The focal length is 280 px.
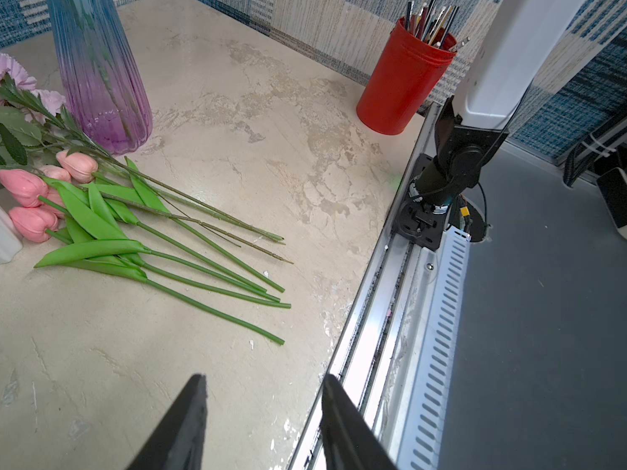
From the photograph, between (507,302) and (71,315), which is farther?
(507,302)

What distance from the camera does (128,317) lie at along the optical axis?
273mm

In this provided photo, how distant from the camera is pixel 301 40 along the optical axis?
0.726 m

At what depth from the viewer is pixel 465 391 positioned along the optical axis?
360mm

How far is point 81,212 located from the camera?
271 millimetres

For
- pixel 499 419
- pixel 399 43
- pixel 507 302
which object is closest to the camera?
pixel 499 419

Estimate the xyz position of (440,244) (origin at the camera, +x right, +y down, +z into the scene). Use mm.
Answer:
(189, 12, 473)

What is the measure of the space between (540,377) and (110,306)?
51.6 cm

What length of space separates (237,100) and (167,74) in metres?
0.145

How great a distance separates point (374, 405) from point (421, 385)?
0.064 m

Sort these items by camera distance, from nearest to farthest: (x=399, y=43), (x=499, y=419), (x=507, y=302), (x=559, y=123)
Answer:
(x=499, y=419), (x=507, y=302), (x=399, y=43), (x=559, y=123)

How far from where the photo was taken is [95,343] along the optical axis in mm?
251

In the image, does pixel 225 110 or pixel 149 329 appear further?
pixel 225 110

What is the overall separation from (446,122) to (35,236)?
0.518 meters

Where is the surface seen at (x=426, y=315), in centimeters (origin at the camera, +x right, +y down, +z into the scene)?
(14.0, 9.7, 39.6)

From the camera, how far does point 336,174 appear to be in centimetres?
48.9

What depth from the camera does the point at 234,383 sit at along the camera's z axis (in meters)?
0.278

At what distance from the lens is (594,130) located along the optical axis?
0.641m

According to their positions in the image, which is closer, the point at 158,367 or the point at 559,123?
the point at 158,367

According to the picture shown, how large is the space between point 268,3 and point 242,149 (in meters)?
0.486

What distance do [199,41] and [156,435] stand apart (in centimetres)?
72.4

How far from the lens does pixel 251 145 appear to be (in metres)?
0.464

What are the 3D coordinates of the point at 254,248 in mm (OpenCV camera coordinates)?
(-81, 17, 365)
